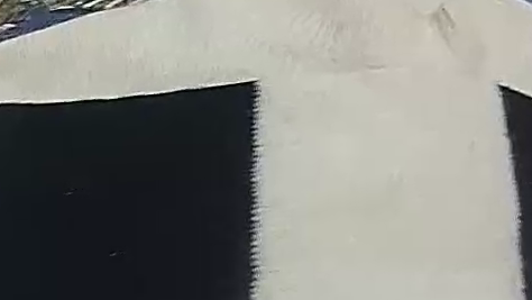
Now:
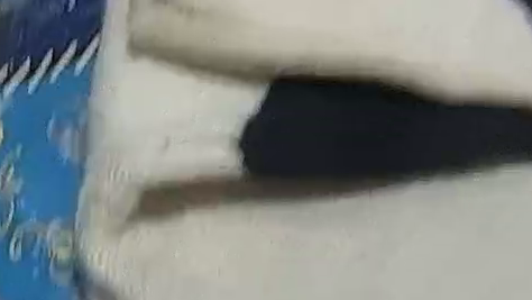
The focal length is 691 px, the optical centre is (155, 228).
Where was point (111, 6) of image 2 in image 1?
out of view
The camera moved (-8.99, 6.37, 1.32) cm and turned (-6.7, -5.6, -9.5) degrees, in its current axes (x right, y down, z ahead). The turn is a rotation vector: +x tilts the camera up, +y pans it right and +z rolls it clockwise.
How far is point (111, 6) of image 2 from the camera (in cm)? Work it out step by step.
Match in image 1: out of view, so can't triangulate
Depth by eye ≈ 19.8 cm
